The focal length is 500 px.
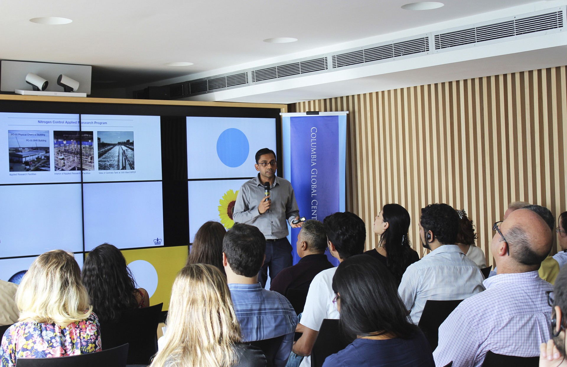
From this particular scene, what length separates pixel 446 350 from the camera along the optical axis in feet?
6.48

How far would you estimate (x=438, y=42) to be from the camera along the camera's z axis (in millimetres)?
4469

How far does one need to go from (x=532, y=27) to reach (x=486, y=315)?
2.87 metres

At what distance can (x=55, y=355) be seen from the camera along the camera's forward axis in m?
2.13

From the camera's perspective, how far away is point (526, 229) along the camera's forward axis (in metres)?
2.04

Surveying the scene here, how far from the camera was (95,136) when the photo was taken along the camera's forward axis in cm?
563

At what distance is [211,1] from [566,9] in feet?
8.72

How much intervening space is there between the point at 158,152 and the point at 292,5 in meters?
2.79

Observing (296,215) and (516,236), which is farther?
(296,215)

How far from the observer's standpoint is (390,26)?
4.58m

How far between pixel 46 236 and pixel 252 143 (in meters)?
2.62

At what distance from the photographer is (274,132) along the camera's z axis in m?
6.66

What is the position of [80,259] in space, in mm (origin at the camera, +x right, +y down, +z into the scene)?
(-2234, 834, 5543)

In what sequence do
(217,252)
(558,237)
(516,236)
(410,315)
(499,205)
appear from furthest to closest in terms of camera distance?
(499,205), (558,237), (217,252), (410,315), (516,236)

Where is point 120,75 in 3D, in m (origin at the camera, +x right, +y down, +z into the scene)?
(-2.16, -1.43, 6.68)

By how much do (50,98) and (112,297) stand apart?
133 inches

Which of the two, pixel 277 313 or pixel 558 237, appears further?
pixel 558 237

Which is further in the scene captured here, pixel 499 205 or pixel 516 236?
pixel 499 205

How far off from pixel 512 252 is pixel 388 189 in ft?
13.5

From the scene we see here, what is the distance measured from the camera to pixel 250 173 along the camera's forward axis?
648 cm

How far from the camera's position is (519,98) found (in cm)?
492

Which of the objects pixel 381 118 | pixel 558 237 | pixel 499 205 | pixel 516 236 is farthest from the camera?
pixel 381 118

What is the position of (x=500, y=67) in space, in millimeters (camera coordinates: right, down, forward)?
(2002, -1068, 4645)
